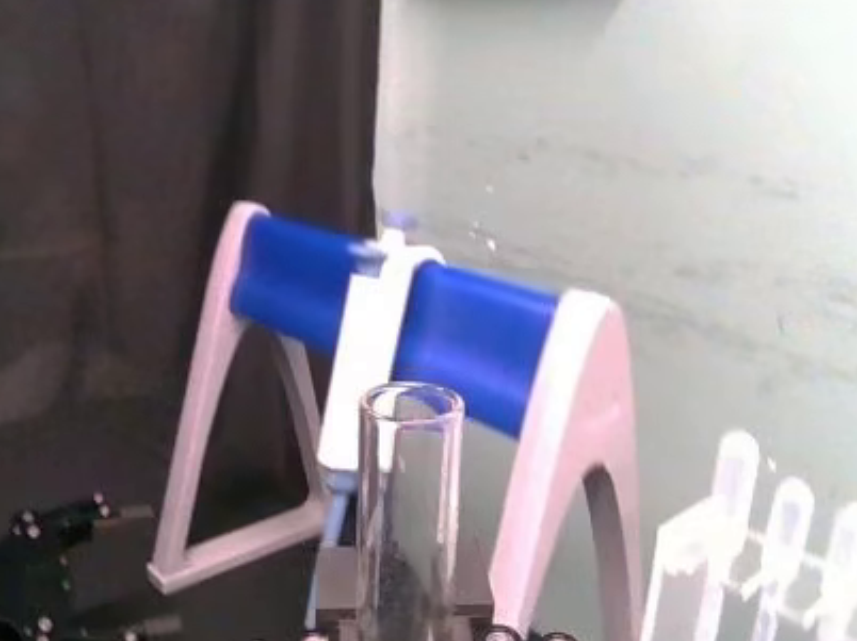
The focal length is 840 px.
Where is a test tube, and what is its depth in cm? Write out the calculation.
Pixel: (410, 420)
Opposite edges: (360, 565), (453, 568)
Size in pixels = sqrt((453 - 360)^2 + (568 - 565)^2) = 93 px
Real size ≈ 1.6 cm
Depth = focal length * real size / size in pixels = 840 * 1.6 / 93 = 14.5 cm
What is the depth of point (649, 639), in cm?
36.5
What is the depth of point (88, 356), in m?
0.91
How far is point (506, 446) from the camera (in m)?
0.96
